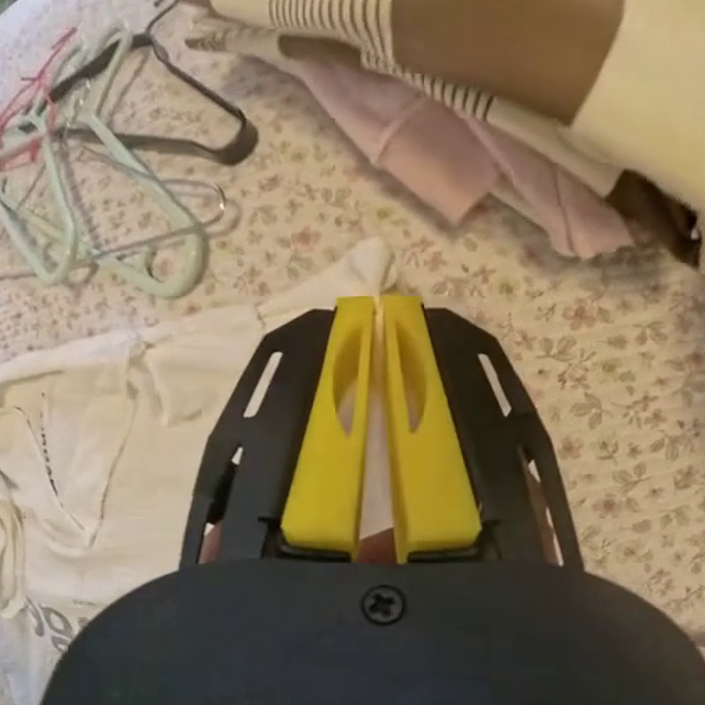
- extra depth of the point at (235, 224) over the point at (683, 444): 3 inches
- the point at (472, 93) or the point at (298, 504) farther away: The point at (472, 93)
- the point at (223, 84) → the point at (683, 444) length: 17 inches
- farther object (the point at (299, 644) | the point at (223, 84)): The point at (223, 84)
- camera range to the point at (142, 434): 11 inches
